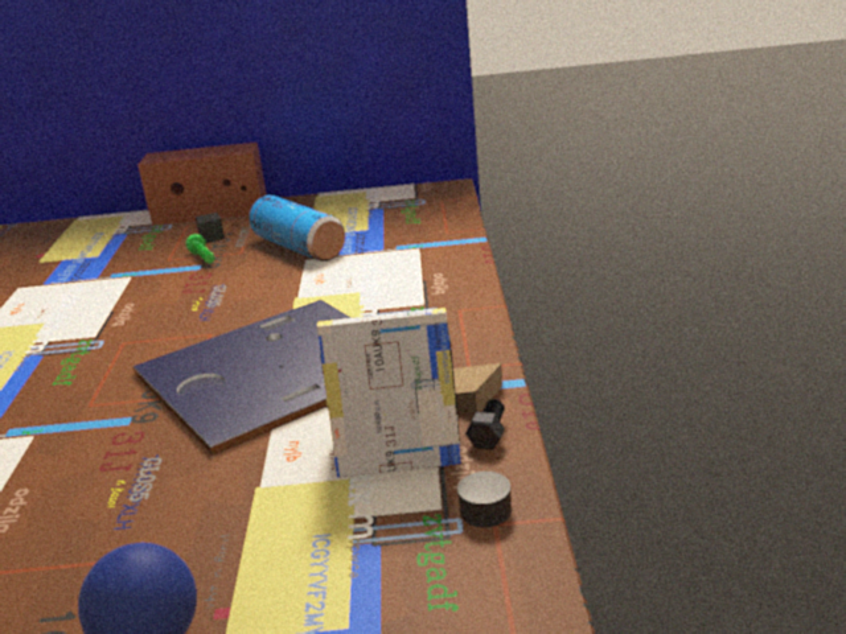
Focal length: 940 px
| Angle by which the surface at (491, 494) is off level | 1° |
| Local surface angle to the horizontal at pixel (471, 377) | 17° |
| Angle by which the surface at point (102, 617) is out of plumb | 27° |
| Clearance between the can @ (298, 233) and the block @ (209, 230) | 1.7in |
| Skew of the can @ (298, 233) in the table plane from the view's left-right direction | 49° |
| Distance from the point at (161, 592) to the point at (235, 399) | 11.3in |
